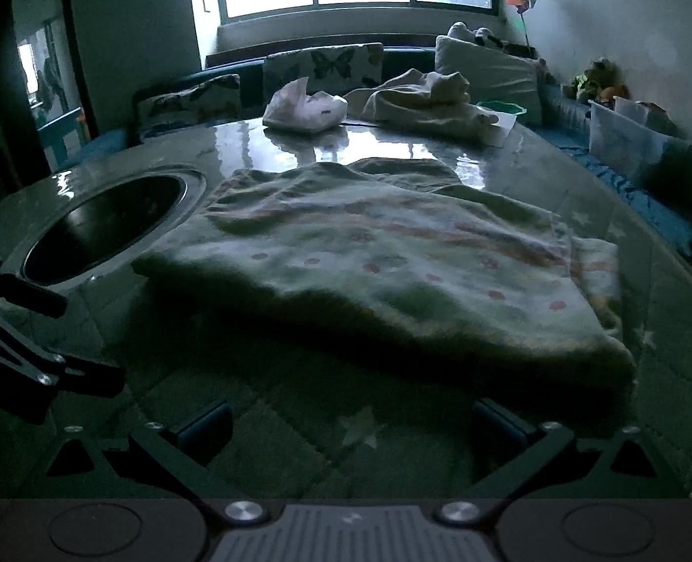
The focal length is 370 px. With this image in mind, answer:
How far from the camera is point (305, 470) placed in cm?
13.9

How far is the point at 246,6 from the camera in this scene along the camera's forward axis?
2087 millimetres

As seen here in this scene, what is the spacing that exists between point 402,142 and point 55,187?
651mm

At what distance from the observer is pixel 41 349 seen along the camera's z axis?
0.402ft

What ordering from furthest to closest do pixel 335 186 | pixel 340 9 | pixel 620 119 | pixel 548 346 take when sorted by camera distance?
pixel 340 9 → pixel 620 119 → pixel 335 186 → pixel 548 346

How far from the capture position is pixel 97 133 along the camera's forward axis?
1817 millimetres

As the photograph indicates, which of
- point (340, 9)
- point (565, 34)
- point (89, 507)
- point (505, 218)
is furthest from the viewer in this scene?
point (340, 9)

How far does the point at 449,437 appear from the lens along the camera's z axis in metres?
0.14

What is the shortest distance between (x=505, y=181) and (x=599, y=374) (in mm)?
254

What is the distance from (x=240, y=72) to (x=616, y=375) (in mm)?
2039

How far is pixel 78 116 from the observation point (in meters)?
2.73

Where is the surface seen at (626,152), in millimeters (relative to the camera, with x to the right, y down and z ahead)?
(1076, -532, 1056)

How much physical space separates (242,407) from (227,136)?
0.51m

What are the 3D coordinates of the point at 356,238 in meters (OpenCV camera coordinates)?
(0.006, -0.026, 0.224)

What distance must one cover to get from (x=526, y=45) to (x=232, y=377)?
2.69m

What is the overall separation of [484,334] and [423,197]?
0.14m

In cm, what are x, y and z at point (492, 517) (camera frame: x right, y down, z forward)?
(2.5, 3.9, 4.9)

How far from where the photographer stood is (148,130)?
1.63 meters

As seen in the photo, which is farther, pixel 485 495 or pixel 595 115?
pixel 595 115

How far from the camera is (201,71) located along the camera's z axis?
5.774 feet

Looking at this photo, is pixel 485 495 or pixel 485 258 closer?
pixel 485 495

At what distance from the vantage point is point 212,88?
1632mm
